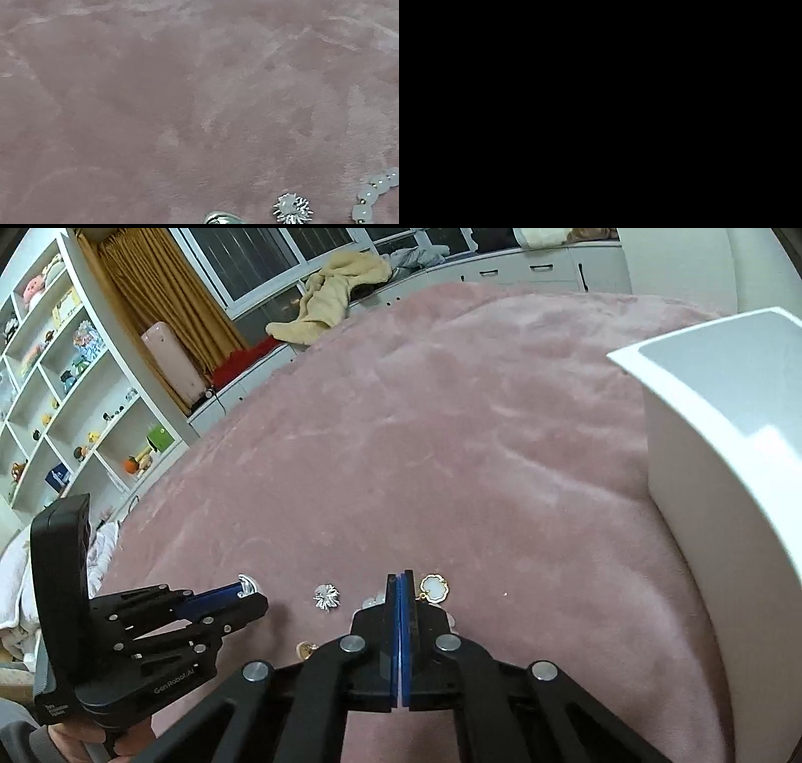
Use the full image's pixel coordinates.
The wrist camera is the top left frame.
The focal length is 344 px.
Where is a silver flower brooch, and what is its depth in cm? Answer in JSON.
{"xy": [293, 213], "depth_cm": 16.1}
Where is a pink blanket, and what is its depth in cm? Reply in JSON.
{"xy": [167, 52], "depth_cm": 22.1}
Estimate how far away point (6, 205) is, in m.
0.16
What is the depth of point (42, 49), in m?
0.23
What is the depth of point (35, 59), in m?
0.22
